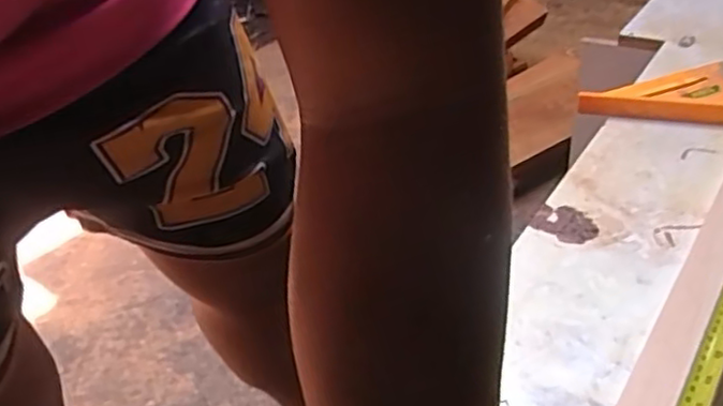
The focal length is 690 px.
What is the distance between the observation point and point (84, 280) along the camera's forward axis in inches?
55.61

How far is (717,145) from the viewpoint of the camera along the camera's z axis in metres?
0.704

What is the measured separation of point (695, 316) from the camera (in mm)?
457

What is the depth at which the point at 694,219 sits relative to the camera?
0.595 m

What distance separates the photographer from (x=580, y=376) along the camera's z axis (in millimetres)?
464

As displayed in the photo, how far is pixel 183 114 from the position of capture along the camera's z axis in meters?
0.521

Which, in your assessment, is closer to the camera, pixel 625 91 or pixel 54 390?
pixel 54 390

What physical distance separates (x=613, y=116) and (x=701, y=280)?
32.8 cm

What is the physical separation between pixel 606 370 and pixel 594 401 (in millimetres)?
32

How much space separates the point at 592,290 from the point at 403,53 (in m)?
0.358

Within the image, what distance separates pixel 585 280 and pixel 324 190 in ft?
1.128

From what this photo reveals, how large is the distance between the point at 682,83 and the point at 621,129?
0.494 ft

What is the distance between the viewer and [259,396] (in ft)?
3.789

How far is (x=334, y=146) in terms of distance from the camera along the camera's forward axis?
0.271m

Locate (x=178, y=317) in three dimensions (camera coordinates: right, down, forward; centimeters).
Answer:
(-34.3, 22.1, 134.3)

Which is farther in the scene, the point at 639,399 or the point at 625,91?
the point at 625,91

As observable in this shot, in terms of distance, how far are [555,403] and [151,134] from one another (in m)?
0.338

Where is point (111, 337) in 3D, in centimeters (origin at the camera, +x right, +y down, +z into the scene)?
(-45.3, 25.0, 130.1)

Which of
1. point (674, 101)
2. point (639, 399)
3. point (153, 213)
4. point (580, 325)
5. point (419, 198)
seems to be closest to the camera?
point (419, 198)

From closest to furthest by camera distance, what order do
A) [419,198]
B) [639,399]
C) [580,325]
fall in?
[419,198] < [639,399] < [580,325]

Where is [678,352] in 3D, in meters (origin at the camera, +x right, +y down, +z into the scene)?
(0.208, 0.099, 0.433)

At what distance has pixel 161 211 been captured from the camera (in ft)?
1.866
